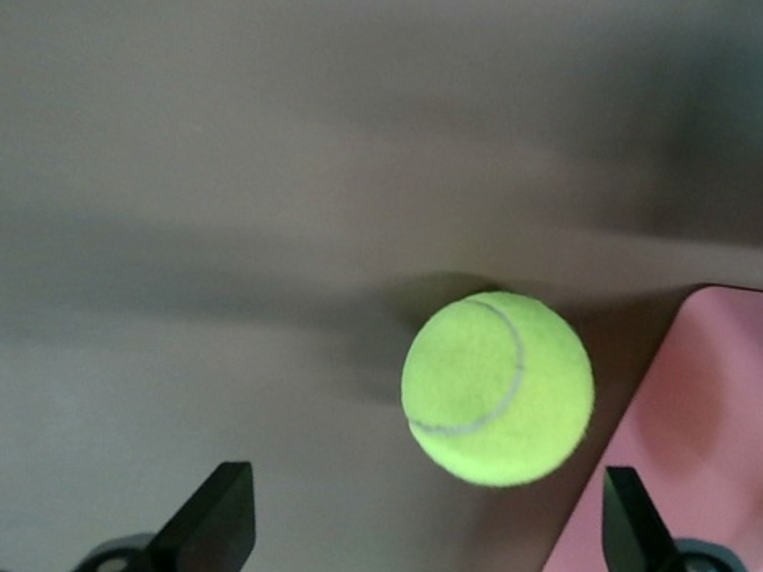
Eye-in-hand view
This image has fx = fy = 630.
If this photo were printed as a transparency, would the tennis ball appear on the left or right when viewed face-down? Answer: left
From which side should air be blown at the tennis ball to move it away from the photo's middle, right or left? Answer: left
